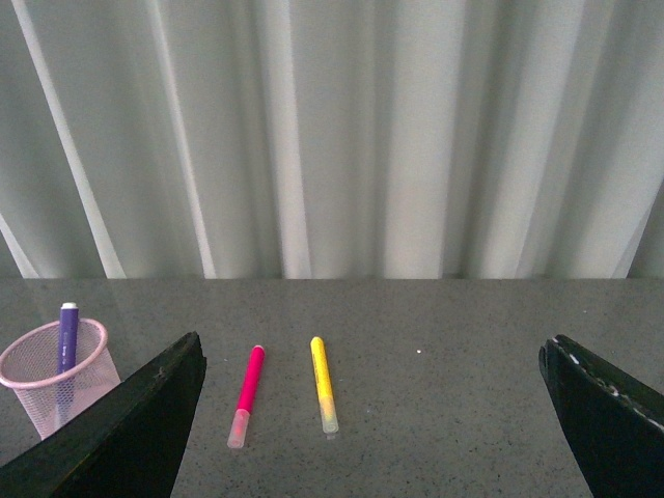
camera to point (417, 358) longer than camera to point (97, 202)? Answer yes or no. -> no
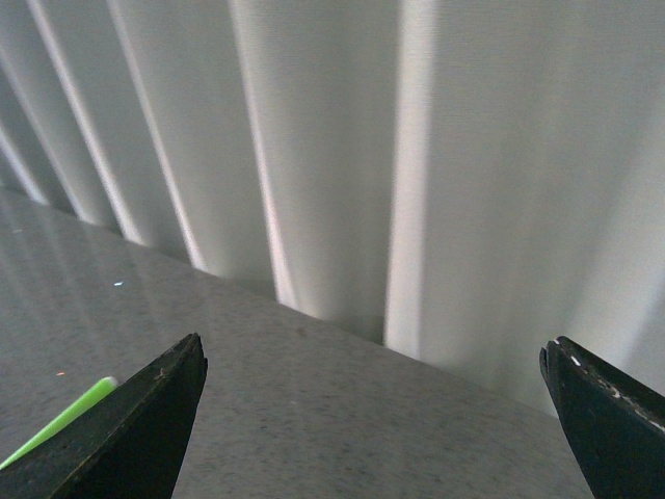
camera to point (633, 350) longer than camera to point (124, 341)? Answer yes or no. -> no
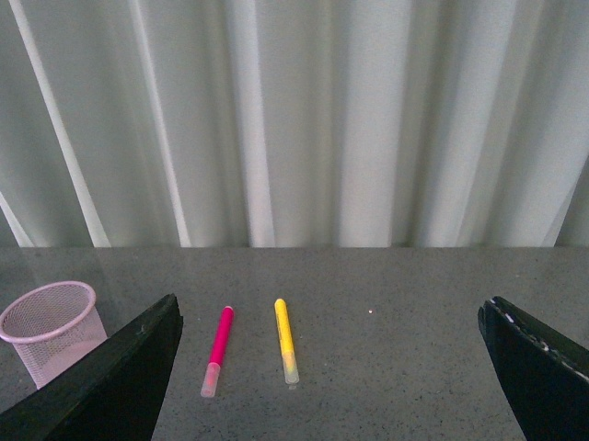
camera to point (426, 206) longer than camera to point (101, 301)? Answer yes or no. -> yes
